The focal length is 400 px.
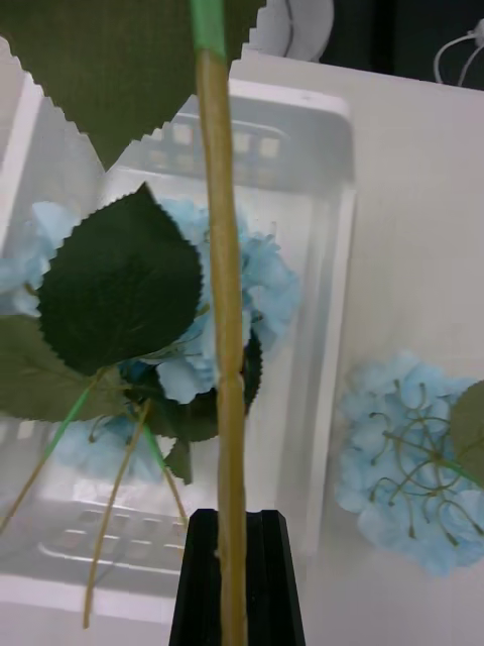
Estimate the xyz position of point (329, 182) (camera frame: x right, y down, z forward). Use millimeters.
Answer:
(84, -133, 370)

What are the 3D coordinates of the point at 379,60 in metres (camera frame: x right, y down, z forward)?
(0.463, -0.874, 1.297)

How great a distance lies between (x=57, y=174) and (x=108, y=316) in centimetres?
18.6

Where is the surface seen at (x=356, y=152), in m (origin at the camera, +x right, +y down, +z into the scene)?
(0.125, -0.183, 0.421)

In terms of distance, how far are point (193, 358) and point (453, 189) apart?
342mm

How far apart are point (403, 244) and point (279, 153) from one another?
0.16 metres

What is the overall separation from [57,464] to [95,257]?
236 mm

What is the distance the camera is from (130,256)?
0.670 feet

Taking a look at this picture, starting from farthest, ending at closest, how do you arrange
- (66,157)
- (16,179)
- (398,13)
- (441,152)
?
(398,13) > (441,152) > (66,157) > (16,179)

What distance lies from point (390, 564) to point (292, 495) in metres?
0.11

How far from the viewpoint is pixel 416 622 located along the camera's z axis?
34.9cm

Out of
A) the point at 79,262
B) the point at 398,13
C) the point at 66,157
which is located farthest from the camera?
the point at 398,13

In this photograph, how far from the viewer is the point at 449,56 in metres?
1.31

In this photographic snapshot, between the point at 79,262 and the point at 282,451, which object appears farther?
the point at 282,451

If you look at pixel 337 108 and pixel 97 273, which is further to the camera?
pixel 337 108

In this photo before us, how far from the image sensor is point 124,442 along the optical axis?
1.105 ft

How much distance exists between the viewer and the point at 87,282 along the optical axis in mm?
198

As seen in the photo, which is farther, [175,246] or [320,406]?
[320,406]

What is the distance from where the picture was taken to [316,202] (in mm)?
394

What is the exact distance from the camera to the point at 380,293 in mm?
397

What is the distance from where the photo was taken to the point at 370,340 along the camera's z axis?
389 mm

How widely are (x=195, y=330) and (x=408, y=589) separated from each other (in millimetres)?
312

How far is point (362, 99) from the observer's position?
43.1 cm
